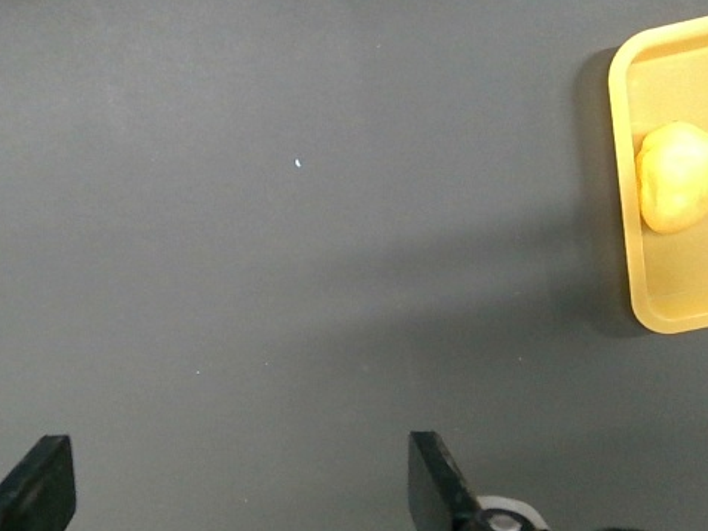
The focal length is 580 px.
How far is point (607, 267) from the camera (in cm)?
53.0
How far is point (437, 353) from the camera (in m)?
0.548
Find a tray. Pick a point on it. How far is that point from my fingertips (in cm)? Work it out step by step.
Where the fingertips would meet: pixel (243, 471), depth: about 16.4 cm
Tray: pixel (682, 70), depth: about 49.3 cm
Forward = object depth - fingertip depth = 49.3 - 16.4 = 32.9 cm
Right of the fingertips: about 35.9 cm
Down from the fingertips: about -22.1 cm
Straight-line distance = sqrt(forward^2 + right^2 + down^2) = sqrt(32.9^2 + 35.9^2 + (-22.1)^2) = 53.5 cm
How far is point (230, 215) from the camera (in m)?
0.527
